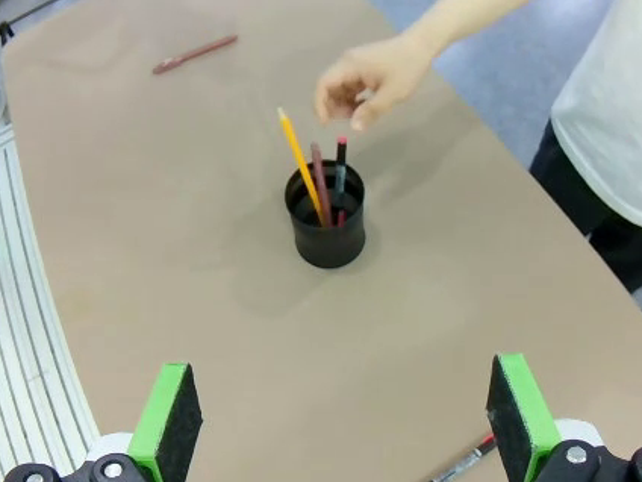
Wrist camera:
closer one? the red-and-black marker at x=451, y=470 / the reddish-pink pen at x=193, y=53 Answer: The red-and-black marker is closer.
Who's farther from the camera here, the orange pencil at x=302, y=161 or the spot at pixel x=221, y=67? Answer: My answer is the spot at pixel x=221, y=67.
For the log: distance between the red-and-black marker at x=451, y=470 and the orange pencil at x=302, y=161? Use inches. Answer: approx 13.6 inches
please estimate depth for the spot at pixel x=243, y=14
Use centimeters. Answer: Roughly 83.7 centimeters.
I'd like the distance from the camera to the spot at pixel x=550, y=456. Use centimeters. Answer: Roughly 9.3 centimeters from the viewpoint.
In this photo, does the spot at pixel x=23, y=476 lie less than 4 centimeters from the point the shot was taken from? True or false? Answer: false
